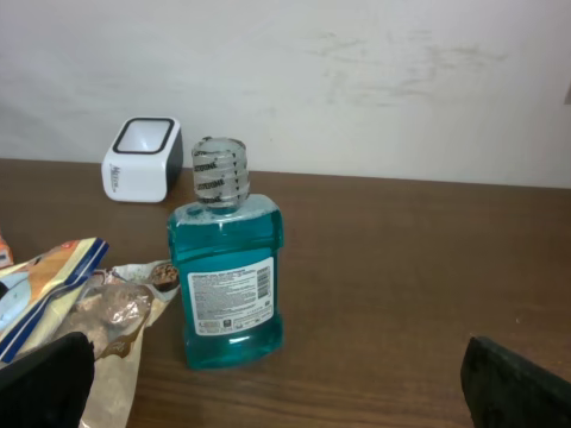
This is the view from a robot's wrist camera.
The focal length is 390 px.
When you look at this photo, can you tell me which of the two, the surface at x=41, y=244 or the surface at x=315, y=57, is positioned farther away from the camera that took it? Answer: surface at x=315, y=57
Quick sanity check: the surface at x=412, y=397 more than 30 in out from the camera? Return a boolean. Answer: False
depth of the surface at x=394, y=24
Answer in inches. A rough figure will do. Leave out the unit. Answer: 20
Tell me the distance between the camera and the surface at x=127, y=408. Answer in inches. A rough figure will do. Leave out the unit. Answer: 9
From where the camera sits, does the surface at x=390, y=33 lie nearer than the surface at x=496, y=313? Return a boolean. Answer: False
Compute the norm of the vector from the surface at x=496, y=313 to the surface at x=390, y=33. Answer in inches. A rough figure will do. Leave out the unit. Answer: 15
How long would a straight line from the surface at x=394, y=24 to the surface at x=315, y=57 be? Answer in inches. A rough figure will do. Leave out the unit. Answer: 4
